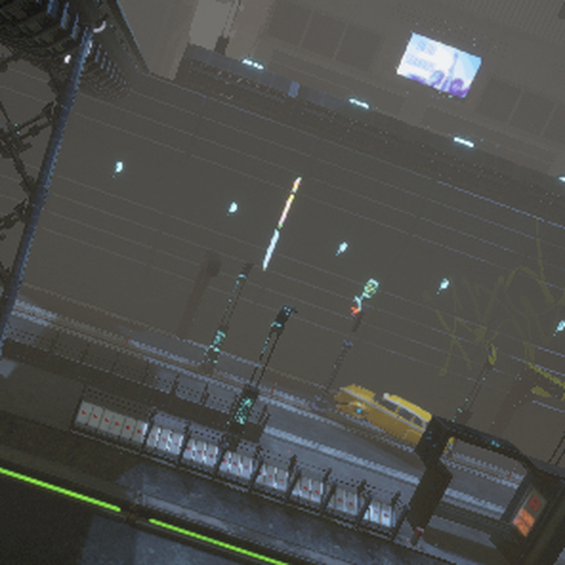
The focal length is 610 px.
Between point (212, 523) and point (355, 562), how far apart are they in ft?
16.6

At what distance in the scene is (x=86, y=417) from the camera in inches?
712

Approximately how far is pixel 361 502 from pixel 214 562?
18.9ft

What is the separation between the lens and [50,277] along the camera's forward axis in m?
31.0

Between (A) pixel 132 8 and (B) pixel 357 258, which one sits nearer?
(B) pixel 357 258

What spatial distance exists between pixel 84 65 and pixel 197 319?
1661 cm

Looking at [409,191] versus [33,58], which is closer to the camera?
[33,58]

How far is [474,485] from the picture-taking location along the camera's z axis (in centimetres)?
2838

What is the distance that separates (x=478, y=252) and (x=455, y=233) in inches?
62.3

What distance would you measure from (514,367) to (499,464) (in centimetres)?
541

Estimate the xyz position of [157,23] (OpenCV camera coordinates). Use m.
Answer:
(-9.03, -18.01, 43.25)

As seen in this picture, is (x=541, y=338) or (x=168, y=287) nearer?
(x=168, y=287)

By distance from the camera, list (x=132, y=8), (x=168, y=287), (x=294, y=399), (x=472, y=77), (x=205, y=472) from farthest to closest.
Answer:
1. (x=472, y=77)
2. (x=132, y=8)
3. (x=168, y=287)
4. (x=294, y=399)
5. (x=205, y=472)

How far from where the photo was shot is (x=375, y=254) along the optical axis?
33.4 meters

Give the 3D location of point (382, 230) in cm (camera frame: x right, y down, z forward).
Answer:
(473, -253, 3297)

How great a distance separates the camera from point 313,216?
106ft

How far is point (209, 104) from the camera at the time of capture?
30426mm

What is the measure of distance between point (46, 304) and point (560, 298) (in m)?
26.3

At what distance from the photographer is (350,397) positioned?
28.8 metres

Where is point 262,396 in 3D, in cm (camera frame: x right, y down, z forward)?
(-109, 536, 2852)

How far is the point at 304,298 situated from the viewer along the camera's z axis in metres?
33.1

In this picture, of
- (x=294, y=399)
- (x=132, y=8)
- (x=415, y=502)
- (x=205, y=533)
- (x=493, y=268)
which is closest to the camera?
(x=205, y=533)

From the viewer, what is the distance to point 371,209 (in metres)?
32.7
